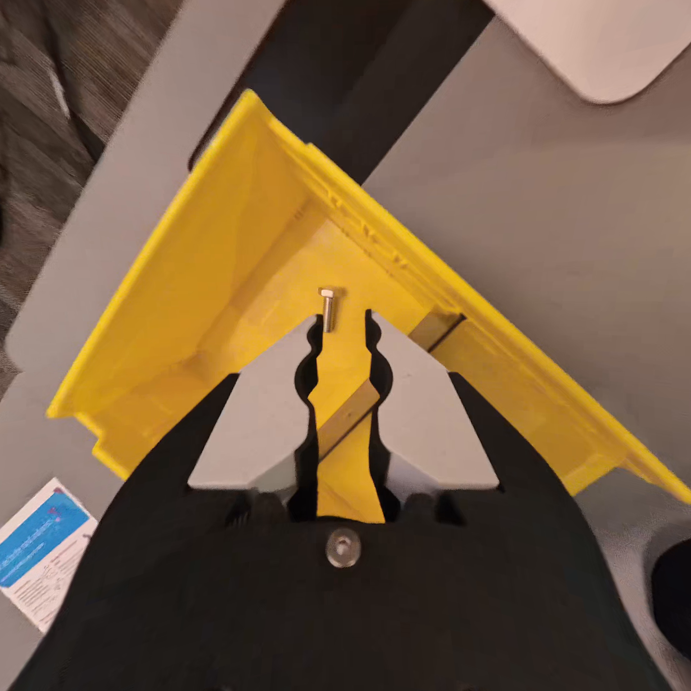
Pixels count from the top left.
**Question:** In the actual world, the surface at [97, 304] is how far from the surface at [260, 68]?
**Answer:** about 24.5 cm

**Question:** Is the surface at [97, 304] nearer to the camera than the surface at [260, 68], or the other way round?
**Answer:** the surface at [260, 68]

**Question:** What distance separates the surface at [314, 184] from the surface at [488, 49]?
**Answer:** about 15.9 cm

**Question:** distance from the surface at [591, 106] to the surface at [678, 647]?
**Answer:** about 44.3 cm

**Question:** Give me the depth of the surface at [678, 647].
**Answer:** about 25.1 cm

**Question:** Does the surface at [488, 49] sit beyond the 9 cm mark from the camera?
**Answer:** yep

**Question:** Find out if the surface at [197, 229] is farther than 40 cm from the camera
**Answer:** nope

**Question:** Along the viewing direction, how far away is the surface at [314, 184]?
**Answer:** about 16.8 cm

